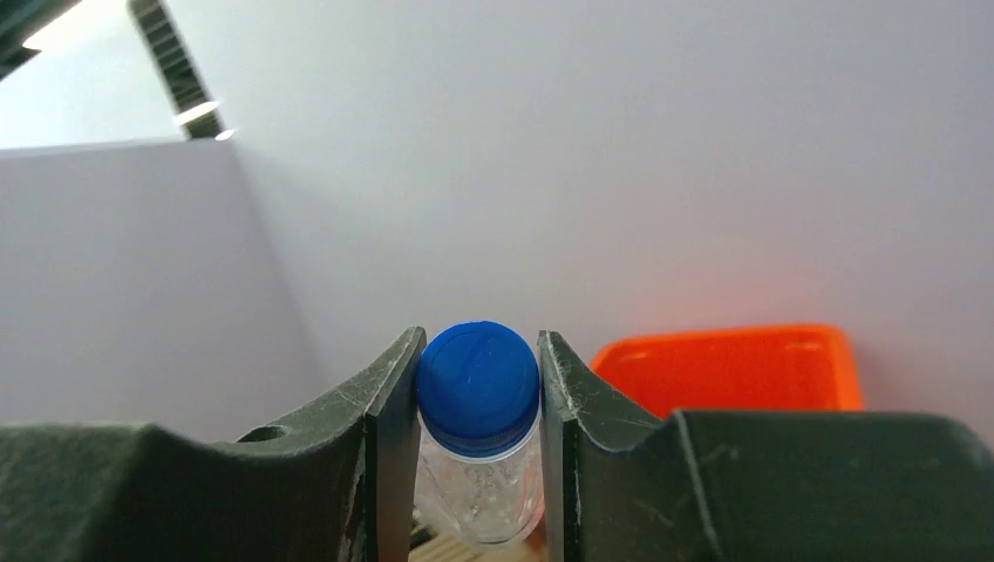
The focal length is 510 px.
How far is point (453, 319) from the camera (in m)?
0.906
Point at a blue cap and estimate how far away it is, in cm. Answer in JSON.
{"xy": [477, 369], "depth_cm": 12.0}
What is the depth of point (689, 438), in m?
0.037
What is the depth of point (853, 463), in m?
0.032
